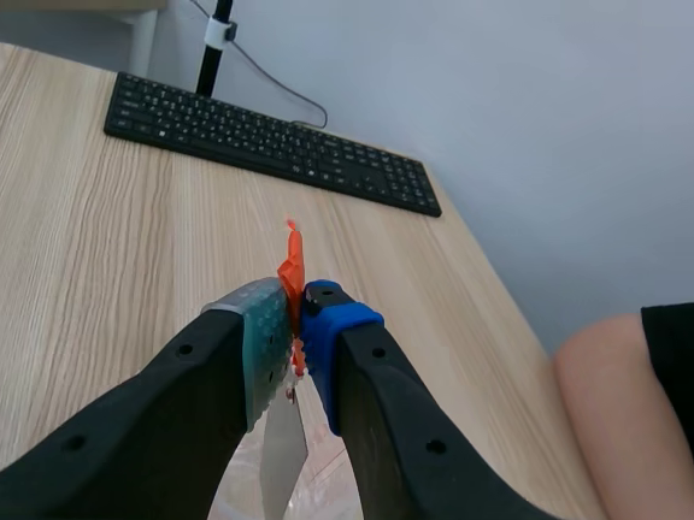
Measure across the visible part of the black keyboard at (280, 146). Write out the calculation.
True size: about 40.8 cm
Edge pixels: (110, 102), (430, 186)
Size in the image = sqrt((430 - 110)^2 + (186 - 102)^2) = 331 px
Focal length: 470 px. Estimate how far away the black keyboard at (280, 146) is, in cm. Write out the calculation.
Depth = focal length * true size / size in the image = 470 * 40.8 / 331 = 57.9 cm
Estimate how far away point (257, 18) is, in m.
0.761
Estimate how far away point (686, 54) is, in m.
0.551
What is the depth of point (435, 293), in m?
0.512
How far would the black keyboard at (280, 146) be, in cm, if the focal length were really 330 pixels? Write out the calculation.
Depth = focal length * true size / size in the image = 330 * 40.8 / 331 = 40.7 cm
